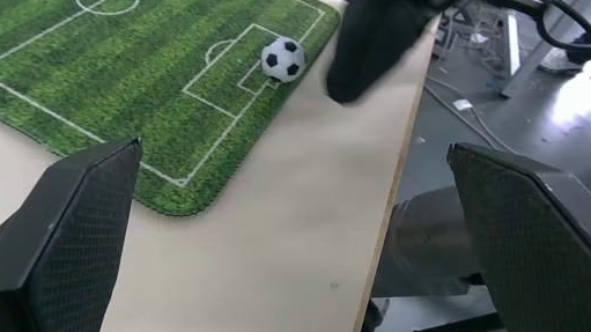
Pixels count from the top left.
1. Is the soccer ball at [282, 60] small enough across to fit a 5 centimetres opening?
yes
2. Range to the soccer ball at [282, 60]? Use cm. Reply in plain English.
About 22.2 centimetres.
